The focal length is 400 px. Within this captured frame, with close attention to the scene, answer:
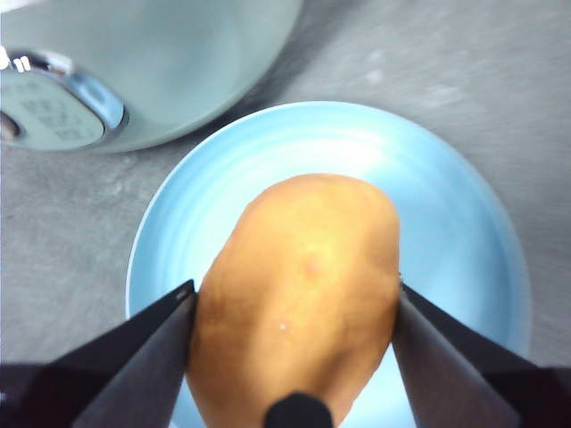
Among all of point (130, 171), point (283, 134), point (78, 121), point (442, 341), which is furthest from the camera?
point (130, 171)

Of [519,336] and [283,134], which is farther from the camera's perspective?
[283,134]

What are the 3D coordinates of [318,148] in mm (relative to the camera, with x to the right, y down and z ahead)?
(16, -39, 243)

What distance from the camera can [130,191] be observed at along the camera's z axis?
257 mm

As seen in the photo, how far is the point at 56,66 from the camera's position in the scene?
15.9 cm

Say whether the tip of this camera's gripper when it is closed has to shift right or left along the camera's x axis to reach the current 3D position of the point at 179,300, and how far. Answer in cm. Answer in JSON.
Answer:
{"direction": "left", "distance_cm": 3.1}

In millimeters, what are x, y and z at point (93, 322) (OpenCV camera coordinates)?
(-117, 64, 237)

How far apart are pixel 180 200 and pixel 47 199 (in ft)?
0.316

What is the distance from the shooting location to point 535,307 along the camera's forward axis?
216 mm

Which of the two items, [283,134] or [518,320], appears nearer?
[518,320]

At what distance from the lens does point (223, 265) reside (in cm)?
10.9

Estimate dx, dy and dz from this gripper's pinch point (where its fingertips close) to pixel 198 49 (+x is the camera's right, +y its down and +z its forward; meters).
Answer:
(-0.043, -0.102, 0.053)

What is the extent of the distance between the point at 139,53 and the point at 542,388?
0.177 metres

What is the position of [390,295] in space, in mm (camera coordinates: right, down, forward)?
(27, 23, 112)

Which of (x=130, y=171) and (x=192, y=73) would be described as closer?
(x=192, y=73)

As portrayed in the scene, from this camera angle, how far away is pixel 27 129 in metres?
0.189

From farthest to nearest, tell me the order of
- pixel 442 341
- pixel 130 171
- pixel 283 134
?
pixel 130 171, pixel 283 134, pixel 442 341

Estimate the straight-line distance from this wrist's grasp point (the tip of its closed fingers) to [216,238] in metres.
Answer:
0.114

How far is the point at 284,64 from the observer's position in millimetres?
269

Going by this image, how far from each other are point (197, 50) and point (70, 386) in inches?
6.29

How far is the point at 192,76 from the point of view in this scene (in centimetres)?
19.6

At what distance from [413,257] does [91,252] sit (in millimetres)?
193

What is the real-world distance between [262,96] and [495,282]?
17.7cm

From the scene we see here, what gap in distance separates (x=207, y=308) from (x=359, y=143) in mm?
161

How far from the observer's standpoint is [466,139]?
24.3 centimetres

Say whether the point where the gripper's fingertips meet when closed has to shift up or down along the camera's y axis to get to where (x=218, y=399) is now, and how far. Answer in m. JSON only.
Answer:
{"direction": "down", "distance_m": 0.020}

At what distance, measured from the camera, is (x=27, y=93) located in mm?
165
